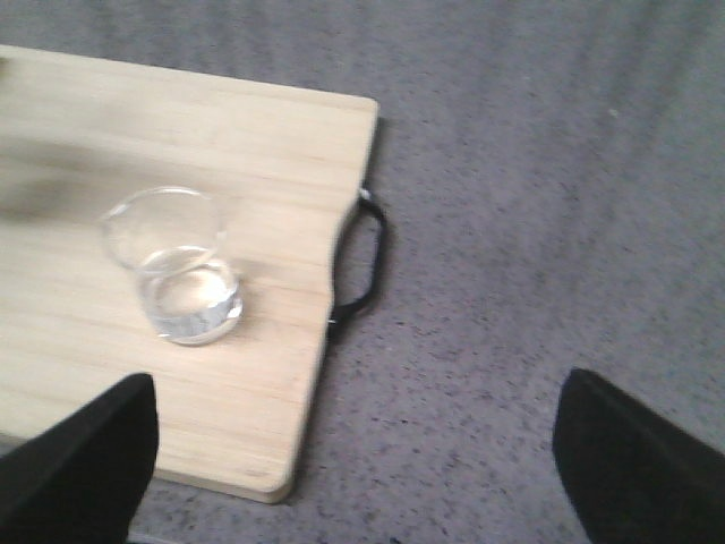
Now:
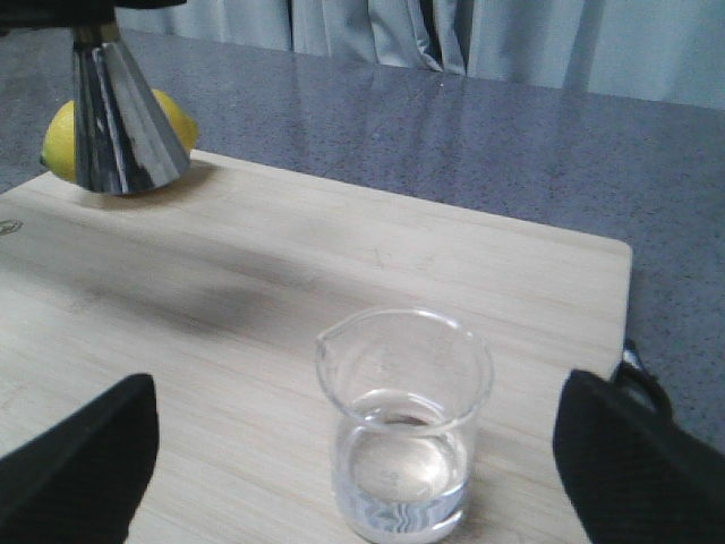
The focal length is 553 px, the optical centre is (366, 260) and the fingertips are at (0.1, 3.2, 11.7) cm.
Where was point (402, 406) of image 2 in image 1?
[181, 256]
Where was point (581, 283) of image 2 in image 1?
[335, 139]
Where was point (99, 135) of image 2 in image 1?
out of view
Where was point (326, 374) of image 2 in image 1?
[114, 246]
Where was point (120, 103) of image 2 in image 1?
out of view
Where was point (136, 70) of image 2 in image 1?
out of view
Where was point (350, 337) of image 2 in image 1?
[127, 214]
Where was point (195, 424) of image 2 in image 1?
[37, 292]
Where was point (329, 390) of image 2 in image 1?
[118, 258]
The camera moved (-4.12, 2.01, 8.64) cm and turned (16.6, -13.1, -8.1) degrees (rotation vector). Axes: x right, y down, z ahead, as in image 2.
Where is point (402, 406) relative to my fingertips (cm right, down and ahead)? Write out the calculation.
Match in image 1: (181, 256)
Lens distortion: small
With the camera's turn undone = (181, 256) rotated by (-16.6, 13.1, 8.1) degrees = (301, 399)
Shift in x = 301 - 402 = -101 px
Pixels from centre = 301 - 366 = -65 px
Depth = (focal length * move right - pixels from centre * move ahead) / shift = (553 * (-4.12) - (-65) * 8.64) / (-101) = (-2278.36 - (-561.6)) / (-101) = -1716.76 / (-101) = 17.0 cm
Right of the camera = (x - centre x) * depth / focal length = (402 - 366) * 17.0 / 553 = 1.1 cm
Down from the camera = (y - centre y) * depth / focal length = (406 - 260) * 17.0 / 553 = 4.5 cm
Offset = (right, down, depth) - fingertips = (1.1, 4.5, 17.0) - (0.1, 3.2, 11.7) = (1.0, 1.3, 5.3) cm
Between the fingers? no
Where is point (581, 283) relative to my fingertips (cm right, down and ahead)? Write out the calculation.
Match in image 1: (335, 139)
Lens distortion: small
With the camera's turn undone = (335, 139) rotated by (-16.6, 13.1, 8.1) degrees = (468, 307)
Shift in x = 468 - 581 = -113 px
Pixels from centre = 468 - 366 = 102 px
Depth = (focal length * move right - pixels from centre * move ahead) / shift = (553 * (-4.12) - 102 * 8.64) / (-113) = (-2278.36 - 881.28) / (-113) = -3159.64 / (-113) = 28.0 cm
Right of the camera = (x - centre x) * depth / focal length = (581 - 366) * 28.0 / 553 = 10.9 cm
Down from the camera = (y - centre y) * depth / focal length = (283 - 260) * 28.0 / 553 = 1.2 cm
Offset = (right, down, depth) - fingertips = (10.9, 1.2, 28.0) - (0.1, 3.2, 11.7) = (10.8, -2.0, 16.3) cm
Between the fingers? no
